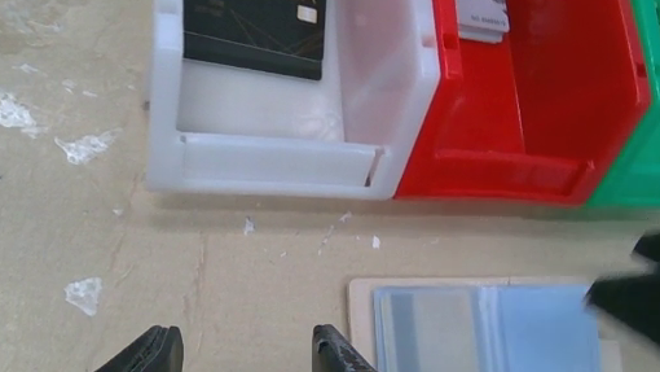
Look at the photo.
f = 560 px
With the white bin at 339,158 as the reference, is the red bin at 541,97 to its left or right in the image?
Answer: right
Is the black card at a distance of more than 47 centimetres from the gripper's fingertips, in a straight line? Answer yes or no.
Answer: no
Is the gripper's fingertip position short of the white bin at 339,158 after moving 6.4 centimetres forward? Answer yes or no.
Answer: yes
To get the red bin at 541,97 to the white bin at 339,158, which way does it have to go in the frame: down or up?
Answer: down
